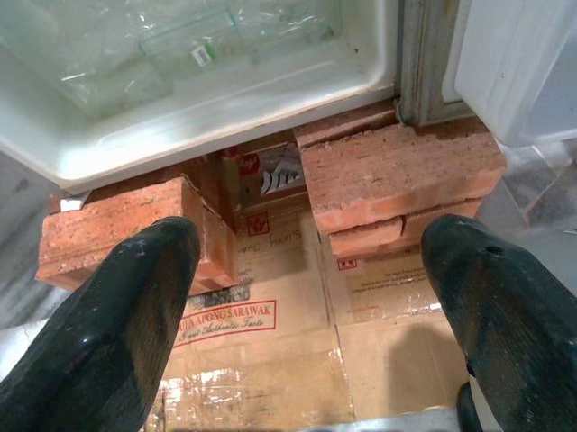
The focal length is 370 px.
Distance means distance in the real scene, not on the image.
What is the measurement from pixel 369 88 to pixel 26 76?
378 mm

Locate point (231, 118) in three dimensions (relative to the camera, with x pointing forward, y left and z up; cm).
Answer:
(42.6, 7.0, 11.4)

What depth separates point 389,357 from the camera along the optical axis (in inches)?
19.62

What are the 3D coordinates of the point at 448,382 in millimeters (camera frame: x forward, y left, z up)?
(467, -201, -212)

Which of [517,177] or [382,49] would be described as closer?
[382,49]

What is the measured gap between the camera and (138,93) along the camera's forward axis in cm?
46.2

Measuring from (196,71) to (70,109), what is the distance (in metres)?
0.165

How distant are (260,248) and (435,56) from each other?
408 millimetres

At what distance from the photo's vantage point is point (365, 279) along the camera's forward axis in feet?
1.802

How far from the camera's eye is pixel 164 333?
77 mm

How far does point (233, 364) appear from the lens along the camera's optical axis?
54.6cm

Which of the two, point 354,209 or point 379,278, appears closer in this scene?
point 354,209

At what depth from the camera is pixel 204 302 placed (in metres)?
0.598

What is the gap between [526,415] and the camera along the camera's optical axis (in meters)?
0.063

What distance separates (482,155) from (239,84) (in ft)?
0.934

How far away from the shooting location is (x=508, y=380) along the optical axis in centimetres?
6.7

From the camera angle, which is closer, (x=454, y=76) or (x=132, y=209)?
(x=454, y=76)
